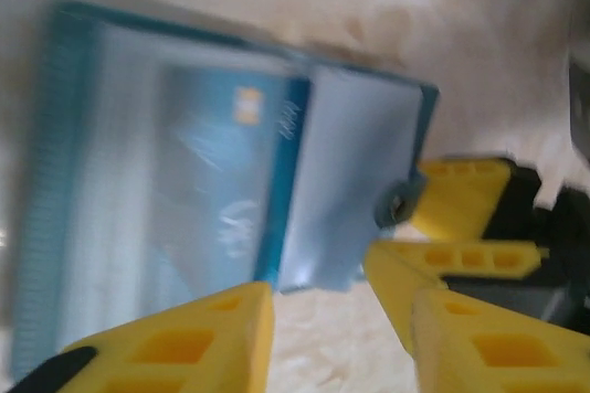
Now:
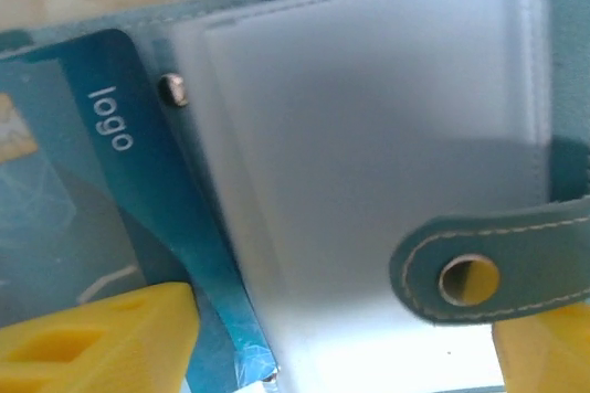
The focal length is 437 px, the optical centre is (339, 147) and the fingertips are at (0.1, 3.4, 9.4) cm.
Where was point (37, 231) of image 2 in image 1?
[232, 166]
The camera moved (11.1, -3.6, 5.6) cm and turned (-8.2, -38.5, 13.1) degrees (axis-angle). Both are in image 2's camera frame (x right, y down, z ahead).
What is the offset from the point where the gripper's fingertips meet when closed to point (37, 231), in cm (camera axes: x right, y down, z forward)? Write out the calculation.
In image 1: (232, 166)
Lens distortion: small
With the camera's turn undone = (232, 166) rotated by (8.2, 38.5, -13.1) degrees = (538, 89)
Disparity in x = 538 - 37 = 501 px
Pixels from centre = 538 - 339 = 199 px
Depth = (focal length * move right - pixels from centre * move ahead) / disparity = (437 * 11.1 - 199 * 5.6) / 501 = (4850.7 - 1114.4) / 501 = 3736.3 / 501 = 7.5 cm
Right of the camera: about -5.3 cm
Down from the camera: about 1.5 cm
Offset = (right, down, depth) - fingertips = (-5.3, 1.5, 7.5) - (0.1, 3.4, 9.4) = (-5.4, -1.9, -1.9) cm
Is that point where the fingertips would close? no
